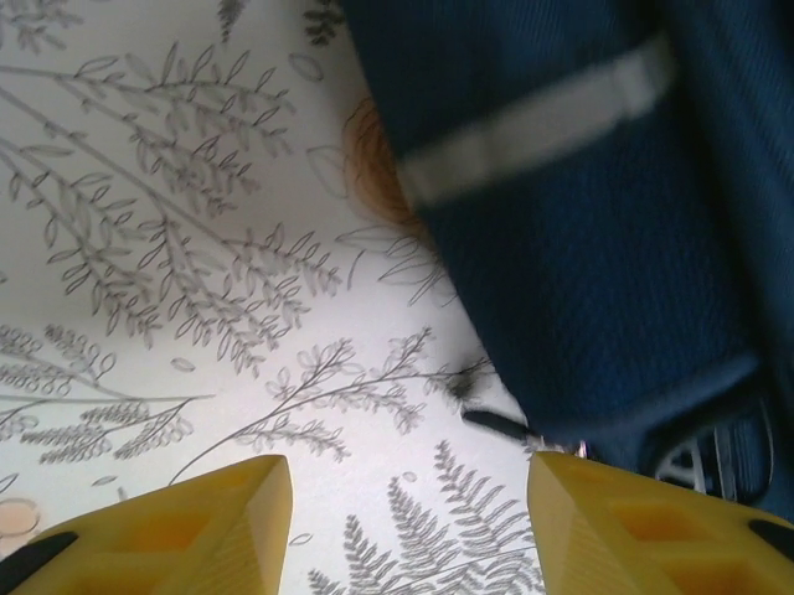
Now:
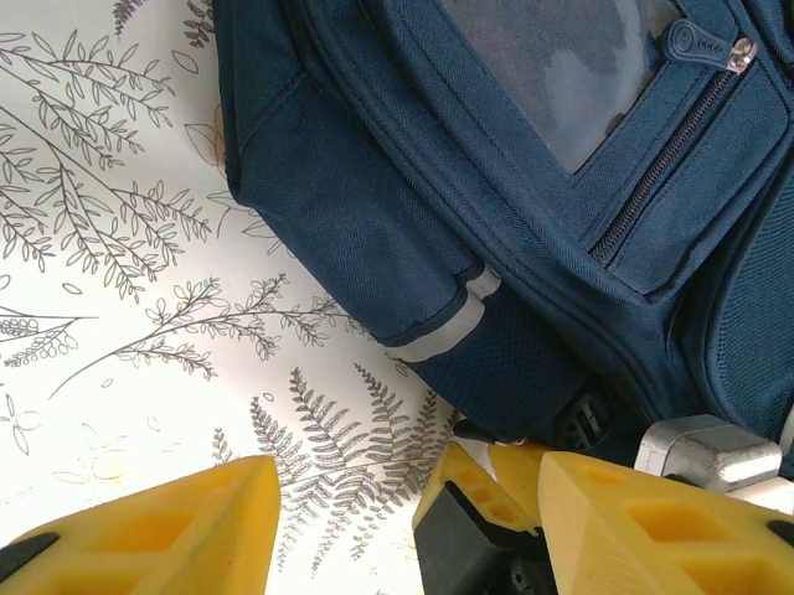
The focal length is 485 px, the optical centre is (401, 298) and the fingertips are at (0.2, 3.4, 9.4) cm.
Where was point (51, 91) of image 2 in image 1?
[150, 125]
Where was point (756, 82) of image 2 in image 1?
out of view
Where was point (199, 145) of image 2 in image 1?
[325, 174]
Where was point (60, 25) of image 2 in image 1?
[158, 39]
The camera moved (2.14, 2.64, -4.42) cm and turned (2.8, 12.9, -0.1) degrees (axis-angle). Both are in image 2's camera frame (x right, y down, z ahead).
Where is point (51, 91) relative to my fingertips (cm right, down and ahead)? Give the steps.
In image 1: (150, 125)
Lens distortion: small
Without the rotation = (150, 125) rotated by (-2.8, -12.9, 0.1) degrees = (-3, 125)
Shift in x = -3 - 51 = -54 px
Pixels from centre = -3 - 401 = -404 px
Depth = (focal length * move right - pixels from centre * move ahead) / shift = (485 * 2.14 - (-404) * (-4.42)) / (-54) = (1037.9 - 1785.68) / (-54) = -747.78 / (-54) = 13.8 cm
Right of the camera ~ -10.1 cm
Down from the camera ~ -6.0 cm
From the fingertips = (right, down, depth) - fingertips = (-10.1, -6.0, 13.8) - (0.2, 3.4, 9.4) = (-10.3, -9.4, 4.4) cm
Between the fingers? no
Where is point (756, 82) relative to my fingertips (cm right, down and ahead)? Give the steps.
In image 1: out of view, so can't triangulate
Depth ~ 18.3 cm
Right of the camera ~ 13.6 cm
Down from the camera ~ -8.3 cm
From the fingertips = (right, down, depth) - fingertips = (13.6, -8.3, 18.3) - (0.2, 3.4, 9.4) = (13.4, -11.7, 8.9) cm
Between the fingers? no
